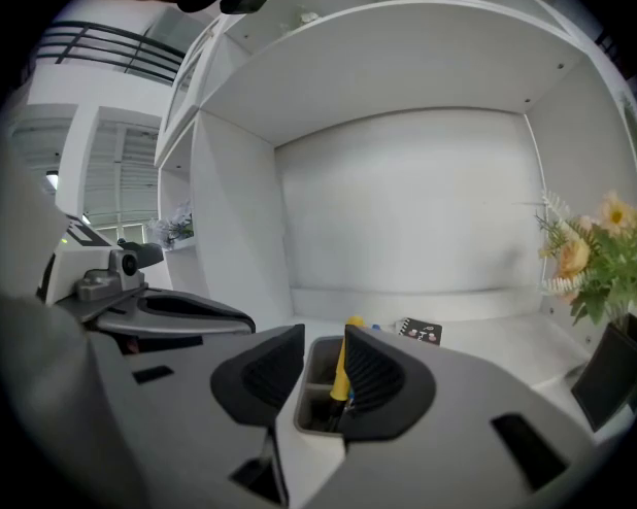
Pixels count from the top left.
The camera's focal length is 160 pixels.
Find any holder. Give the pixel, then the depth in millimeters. 313,368, 188 millimetres
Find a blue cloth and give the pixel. No blue cloth in view, so I can't say.
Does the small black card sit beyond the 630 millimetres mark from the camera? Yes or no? No
